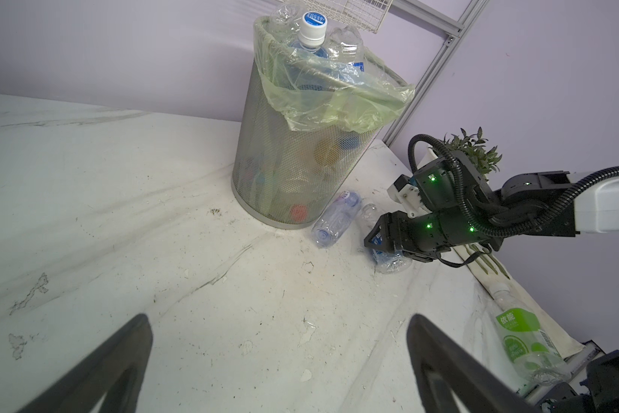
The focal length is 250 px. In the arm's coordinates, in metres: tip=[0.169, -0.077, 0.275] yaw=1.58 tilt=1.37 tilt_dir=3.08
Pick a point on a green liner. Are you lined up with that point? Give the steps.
Green liner: pixel (337, 107)
Going straight down, the gripper lands: below the image
Offset right in the image: about 0.075 m
Offset up in the image: about 0.253 m
Image right, in the arm's axes = (cos(yaw), sin(yaw)) = (cos(1.58), sin(1.58)) = (-0.009, 1.000)
Image up, in the arm's axes = (-sin(yaw), cos(yaw)) = (-1.000, -0.009)
Move = offset right * image right + offset up * image up = 0.075 * (-0.009, 1.000) + 0.253 * (-1.000, -0.009) = (-0.254, 0.073) m
Target = tip + move = (0.169, -0.077) + (-0.254, 0.073) = (-0.085, -0.004) m
Distance to move = sqrt((-0.254)^2 + 0.073^2) = 0.264 m
Lined up (within 0.02 m)? 0.264 >= 0.02, so no
